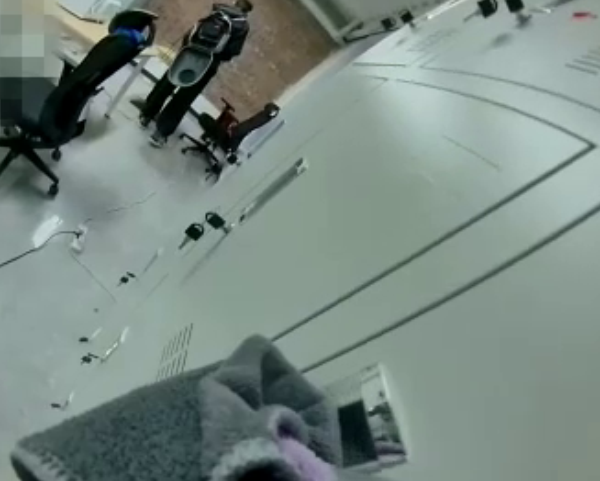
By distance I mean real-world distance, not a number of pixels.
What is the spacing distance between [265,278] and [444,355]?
0.16 meters

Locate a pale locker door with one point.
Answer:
[595, 294]

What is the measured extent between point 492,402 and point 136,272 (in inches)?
35.46

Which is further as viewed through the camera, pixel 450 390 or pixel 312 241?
pixel 312 241

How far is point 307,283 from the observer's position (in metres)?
0.18

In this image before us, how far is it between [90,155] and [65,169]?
35.0 centimetres

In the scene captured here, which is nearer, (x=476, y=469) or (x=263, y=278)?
(x=476, y=469)

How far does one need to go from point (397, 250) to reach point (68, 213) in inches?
74.06

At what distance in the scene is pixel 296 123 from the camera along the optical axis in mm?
512

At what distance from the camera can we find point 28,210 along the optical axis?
115.2 cm

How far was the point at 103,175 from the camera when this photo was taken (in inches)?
72.27

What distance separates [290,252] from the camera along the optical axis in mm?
226

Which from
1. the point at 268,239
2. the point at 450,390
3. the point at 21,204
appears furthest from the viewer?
the point at 21,204

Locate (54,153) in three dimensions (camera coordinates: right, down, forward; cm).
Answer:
(-160.6, -70.8, 150.4)

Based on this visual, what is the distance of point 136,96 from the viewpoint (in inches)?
127.64

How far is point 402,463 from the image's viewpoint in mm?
76

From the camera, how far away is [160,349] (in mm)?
284

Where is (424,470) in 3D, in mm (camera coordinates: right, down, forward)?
(46, 74, 70)
